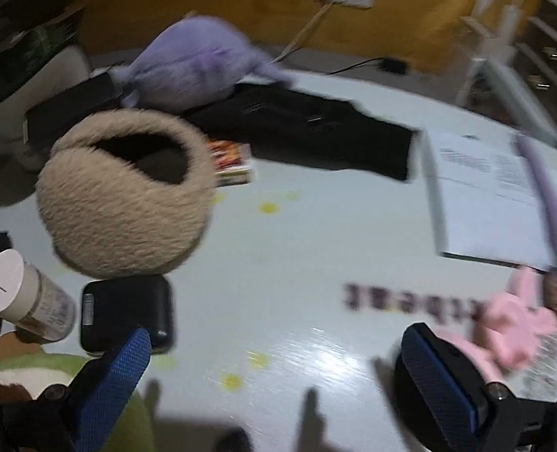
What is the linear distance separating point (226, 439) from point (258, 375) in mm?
53

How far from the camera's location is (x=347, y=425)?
0.577 ft

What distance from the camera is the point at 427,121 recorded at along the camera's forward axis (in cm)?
36.6

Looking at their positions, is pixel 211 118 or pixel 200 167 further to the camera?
pixel 211 118

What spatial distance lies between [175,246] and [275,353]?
0.106 m

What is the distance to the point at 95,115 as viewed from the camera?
202 mm

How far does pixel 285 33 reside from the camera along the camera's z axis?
2.790 feet

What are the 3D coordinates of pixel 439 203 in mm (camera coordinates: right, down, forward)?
(163, -25, 279)

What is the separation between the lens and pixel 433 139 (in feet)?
1.092

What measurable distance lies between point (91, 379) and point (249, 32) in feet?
3.448

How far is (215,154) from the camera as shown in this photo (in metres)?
0.283

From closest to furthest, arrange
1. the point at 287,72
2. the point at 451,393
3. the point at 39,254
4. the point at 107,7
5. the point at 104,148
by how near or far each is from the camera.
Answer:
the point at 451,393 < the point at 104,148 < the point at 39,254 < the point at 287,72 < the point at 107,7

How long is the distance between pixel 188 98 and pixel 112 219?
139 millimetres

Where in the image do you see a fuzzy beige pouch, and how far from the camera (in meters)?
[126, 193], 0.181 meters

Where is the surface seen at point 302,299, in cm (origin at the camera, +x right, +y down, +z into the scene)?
(1.9, 5.7, 22.9)

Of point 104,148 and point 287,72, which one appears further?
point 287,72

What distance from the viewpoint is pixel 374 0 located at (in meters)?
0.702

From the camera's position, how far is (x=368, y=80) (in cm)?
77.8
